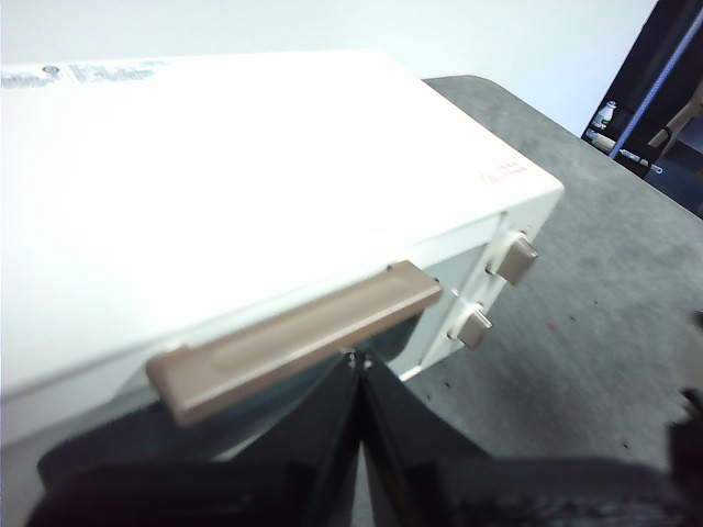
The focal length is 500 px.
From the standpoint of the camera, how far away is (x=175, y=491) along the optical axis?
54mm

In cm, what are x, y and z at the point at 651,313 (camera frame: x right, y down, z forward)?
(34.6, 5.9, 59.6)

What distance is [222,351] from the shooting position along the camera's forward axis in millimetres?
186

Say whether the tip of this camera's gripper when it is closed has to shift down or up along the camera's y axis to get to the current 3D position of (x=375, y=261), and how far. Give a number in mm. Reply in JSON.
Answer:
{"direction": "up", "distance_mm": 31}

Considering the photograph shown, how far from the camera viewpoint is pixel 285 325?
0.202 m

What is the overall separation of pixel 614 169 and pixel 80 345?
35.30 inches

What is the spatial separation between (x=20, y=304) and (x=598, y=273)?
24.30 inches

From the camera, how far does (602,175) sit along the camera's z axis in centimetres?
83.9

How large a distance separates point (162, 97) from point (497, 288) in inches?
10.60

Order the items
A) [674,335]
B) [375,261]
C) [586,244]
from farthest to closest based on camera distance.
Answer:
[586,244], [674,335], [375,261]

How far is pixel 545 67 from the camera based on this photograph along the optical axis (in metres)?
1.180

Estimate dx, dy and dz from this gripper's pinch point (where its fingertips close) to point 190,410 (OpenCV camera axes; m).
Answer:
(-0.058, 0.019, 0.044)

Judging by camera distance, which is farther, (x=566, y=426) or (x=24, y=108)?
(x=566, y=426)

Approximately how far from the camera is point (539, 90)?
4.063 feet

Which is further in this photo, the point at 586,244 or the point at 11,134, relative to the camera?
the point at 586,244

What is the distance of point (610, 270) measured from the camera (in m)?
0.639

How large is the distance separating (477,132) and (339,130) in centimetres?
10.3

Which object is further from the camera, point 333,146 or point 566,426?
point 566,426

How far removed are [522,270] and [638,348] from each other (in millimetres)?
296

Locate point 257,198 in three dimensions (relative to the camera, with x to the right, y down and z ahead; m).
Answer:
(-0.050, -0.033, 0.245)

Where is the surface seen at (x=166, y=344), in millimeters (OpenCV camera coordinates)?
(-70, 29, 180)

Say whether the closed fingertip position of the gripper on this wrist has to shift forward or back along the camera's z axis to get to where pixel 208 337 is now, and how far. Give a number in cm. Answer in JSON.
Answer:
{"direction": "forward", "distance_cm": 6.7}

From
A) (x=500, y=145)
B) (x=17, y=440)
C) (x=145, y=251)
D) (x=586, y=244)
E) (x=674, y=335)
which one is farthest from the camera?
(x=586, y=244)

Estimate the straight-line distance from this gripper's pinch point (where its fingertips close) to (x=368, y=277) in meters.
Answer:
0.117

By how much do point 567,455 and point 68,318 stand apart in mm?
399

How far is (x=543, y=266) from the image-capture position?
2.015ft

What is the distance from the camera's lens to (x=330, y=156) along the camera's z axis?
28.9 cm
